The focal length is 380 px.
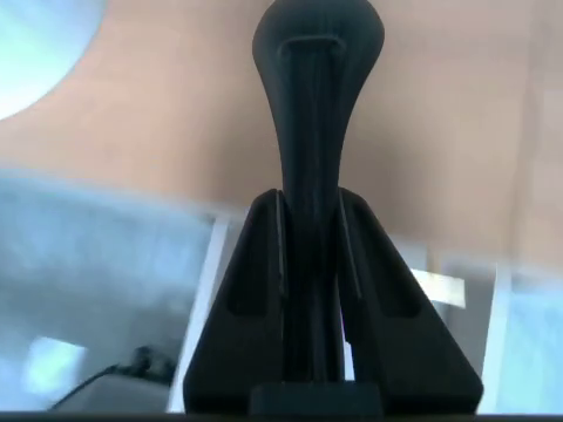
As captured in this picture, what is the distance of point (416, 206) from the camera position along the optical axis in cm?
20.1

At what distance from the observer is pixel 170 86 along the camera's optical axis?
0.23 metres

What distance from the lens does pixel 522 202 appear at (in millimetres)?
196

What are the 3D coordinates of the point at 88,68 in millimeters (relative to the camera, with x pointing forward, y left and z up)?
(239, 122, 90)

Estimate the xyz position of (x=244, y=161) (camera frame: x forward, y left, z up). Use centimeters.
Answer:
(21.6, 2.1, 2.8)

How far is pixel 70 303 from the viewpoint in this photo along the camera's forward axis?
1.01 meters

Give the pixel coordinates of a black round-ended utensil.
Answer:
[316,53]

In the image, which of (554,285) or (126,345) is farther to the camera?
(126,345)

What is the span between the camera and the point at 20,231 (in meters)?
1.07

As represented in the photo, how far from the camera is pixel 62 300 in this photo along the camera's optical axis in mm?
1017

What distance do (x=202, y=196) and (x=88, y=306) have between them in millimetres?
956

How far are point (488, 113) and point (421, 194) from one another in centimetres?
6.0

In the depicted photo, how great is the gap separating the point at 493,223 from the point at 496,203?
1.1cm

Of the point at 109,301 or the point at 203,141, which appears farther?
the point at 109,301

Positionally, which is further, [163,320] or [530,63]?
[163,320]

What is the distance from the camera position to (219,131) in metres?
0.22

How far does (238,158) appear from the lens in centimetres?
21.6

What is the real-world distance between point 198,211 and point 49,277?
1.03 meters
